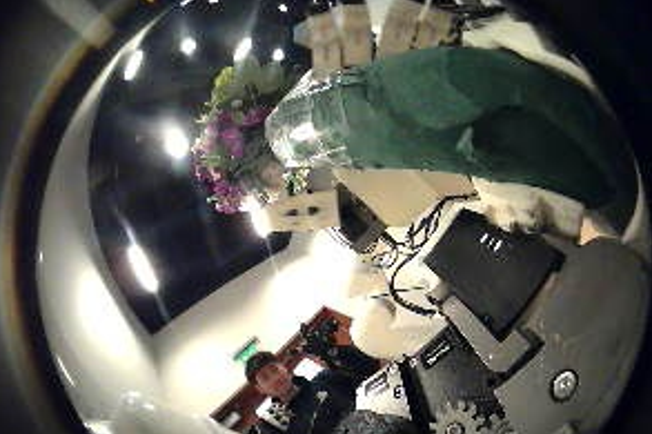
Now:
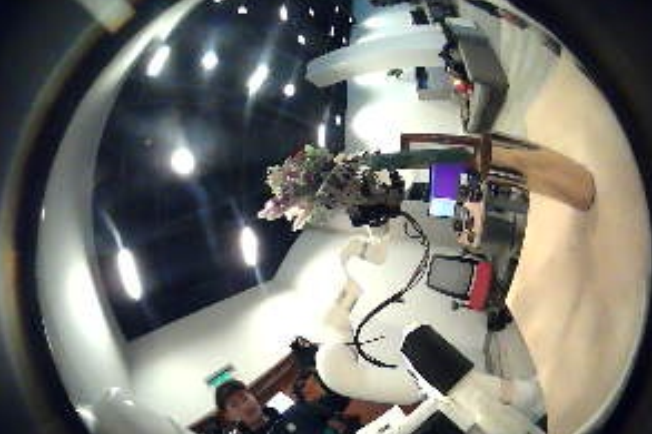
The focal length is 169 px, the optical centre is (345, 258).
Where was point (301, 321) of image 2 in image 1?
[320, 285]
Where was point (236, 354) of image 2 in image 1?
[259, 328]
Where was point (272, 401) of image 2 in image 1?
[299, 368]
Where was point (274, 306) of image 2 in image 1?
[290, 274]
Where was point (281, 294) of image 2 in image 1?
[295, 262]
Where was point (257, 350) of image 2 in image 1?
[279, 320]
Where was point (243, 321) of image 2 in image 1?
[262, 294]
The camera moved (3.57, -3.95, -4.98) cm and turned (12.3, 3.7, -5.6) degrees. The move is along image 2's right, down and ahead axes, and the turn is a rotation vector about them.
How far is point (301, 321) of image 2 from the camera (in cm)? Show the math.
Same point in image 1: (320, 285)
Lens distortion: small
With the camera's turn undone = (320, 285) rotated by (-12.3, -3.7, 5.6) degrees = (302, 321)
Parallax in x = 302 − 301 = 1 px, too small to triangulate
Estimated depth ≈ 212.4 cm
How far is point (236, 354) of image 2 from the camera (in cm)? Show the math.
Same point in image 1: (259, 328)
Lens distortion: too large to triangulate
Estimated depth ≈ 145.8 cm
